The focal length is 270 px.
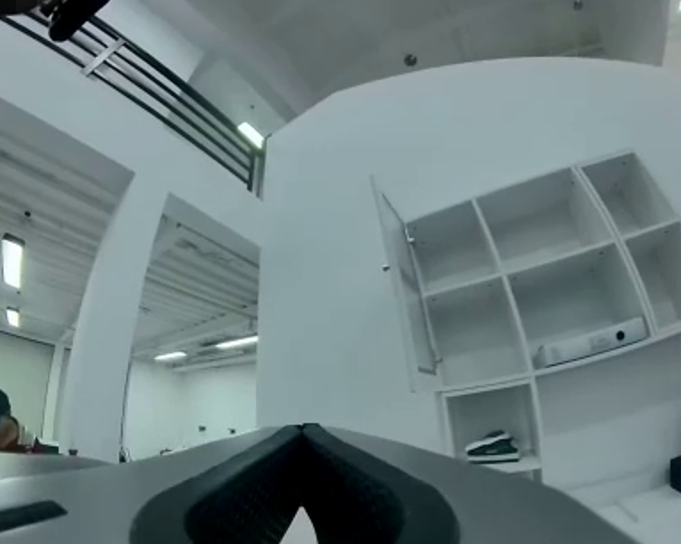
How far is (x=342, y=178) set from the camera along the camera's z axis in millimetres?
1739

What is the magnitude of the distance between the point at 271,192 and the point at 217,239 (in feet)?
2.057

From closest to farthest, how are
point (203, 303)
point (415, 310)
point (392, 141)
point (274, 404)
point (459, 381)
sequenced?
point (415, 310), point (459, 381), point (274, 404), point (392, 141), point (203, 303)

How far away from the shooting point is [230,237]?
172.7cm

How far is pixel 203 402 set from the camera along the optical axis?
520.8cm

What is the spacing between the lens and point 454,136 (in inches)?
56.29

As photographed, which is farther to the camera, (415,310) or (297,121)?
(297,121)

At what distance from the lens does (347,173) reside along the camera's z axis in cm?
173.2

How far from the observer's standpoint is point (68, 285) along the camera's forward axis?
2134 millimetres

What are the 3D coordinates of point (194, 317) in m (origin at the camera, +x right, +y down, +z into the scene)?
(-2.145, 0.655, 3.565)

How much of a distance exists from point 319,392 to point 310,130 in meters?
2.033

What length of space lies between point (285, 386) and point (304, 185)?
1.366 m

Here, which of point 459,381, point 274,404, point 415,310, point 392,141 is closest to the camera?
point 415,310

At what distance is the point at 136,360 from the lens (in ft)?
16.287

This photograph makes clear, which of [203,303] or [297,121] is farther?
[203,303]

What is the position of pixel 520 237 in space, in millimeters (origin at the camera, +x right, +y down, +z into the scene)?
(764, -155, 1063)

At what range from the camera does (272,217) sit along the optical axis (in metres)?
1.956

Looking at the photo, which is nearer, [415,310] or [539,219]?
[415,310]

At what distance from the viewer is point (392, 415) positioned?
3.419 ft

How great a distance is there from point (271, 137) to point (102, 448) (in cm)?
273.1

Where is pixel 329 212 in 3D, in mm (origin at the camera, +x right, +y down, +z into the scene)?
(-63, -374, 1676)

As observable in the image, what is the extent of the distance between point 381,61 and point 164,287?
479.2 centimetres

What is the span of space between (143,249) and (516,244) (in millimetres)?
1677
